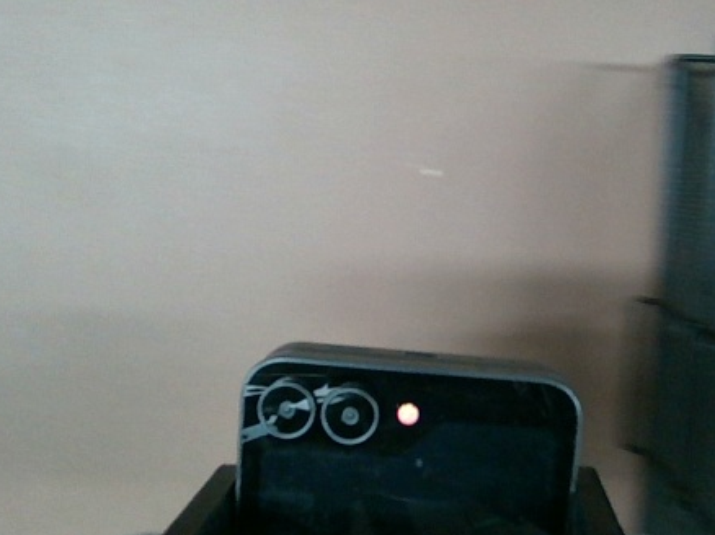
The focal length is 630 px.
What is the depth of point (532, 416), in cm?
13.3
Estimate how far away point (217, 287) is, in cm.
34.0
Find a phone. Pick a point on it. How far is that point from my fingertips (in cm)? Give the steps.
Where the fingertips would meet: pixel (411, 491), depth ≈ 16.4 cm
Phone: pixel (407, 478), depth ≈ 13.4 cm
Forward = object depth - fingertip depth = 13.4 - 16.4 = -3.0 cm
Right of the fingertips ≈ 0.1 cm
Down from the fingertips ≈ -1.4 cm
Total distance = √(forward² + right² + down²) = √((-3.0)² + 0.1² + (-1.4)²) = 3.3 cm
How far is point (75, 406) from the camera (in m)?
0.34
